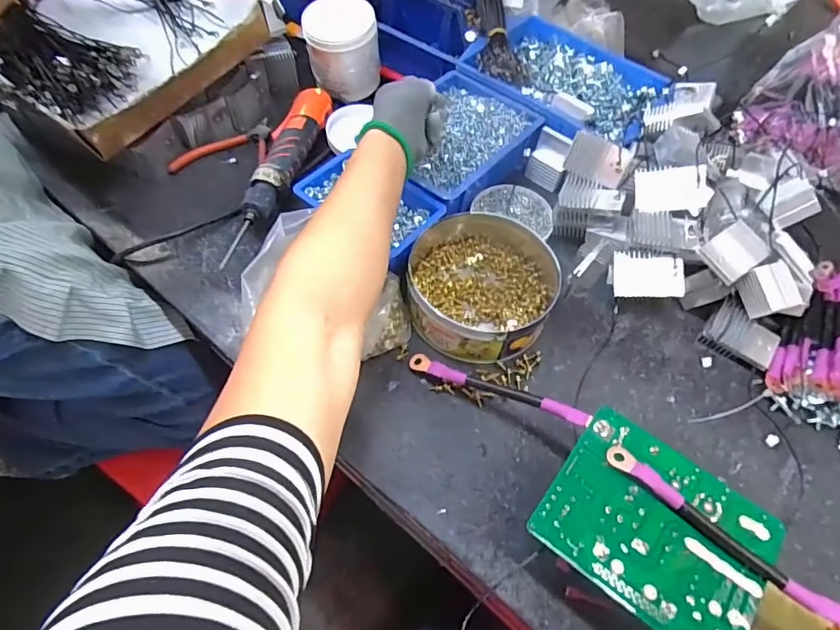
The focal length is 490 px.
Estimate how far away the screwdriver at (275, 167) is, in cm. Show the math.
Opposite edges: (319, 88), (221, 269)
Real span across the view ≈ 24.7 cm
Span in the image = √((319 − 221)² + (269 − 88)²) = 206 px
Depth = focal length × real span ÷ span in the image = 490 × 24.7 ÷ 206 = 58.8 cm
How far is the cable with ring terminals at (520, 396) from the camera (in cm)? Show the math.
Opposite edges: (409, 359), (590, 422)
Real span across the view ≈ 17.1 cm
Span in the image = √((590 − 409)² + (422 − 359)²) = 192 px
Depth = focal length × real span ÷ span in the image = 490 × 17.1 ÷ 192 = 43.6 cm
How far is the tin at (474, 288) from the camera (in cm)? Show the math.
Opposite edges: (405, 282), (562, 282)
Real span across the view ≈ 16.4 cm
Span in the image = 562 − 405 = 157 px
Depth = focal length × real span ÷ span in the image = 490 × 16.4 ÷ 157 = 51.2 cm
